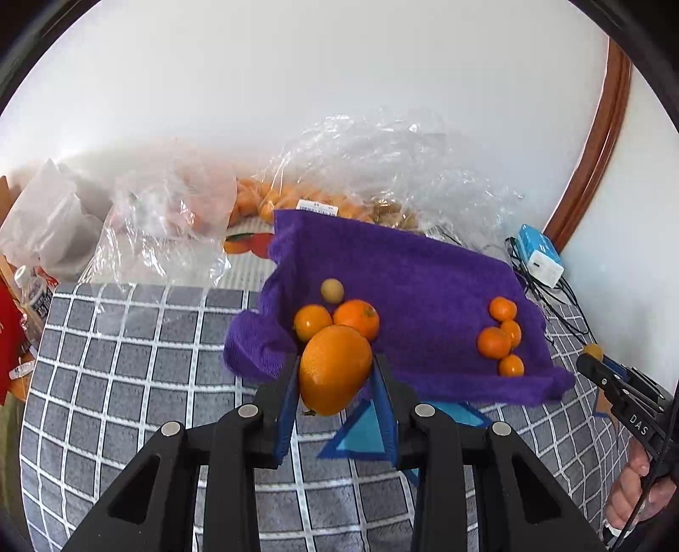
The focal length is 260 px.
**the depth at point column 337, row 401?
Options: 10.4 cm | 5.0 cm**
10.4 cm

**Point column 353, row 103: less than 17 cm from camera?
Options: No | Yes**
No

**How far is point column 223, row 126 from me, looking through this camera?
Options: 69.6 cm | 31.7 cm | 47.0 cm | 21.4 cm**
31.7 cm

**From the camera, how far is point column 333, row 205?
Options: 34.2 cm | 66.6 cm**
34.2 cm

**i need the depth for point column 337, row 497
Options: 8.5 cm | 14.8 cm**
14.8 cm

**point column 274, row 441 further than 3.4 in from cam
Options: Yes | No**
No

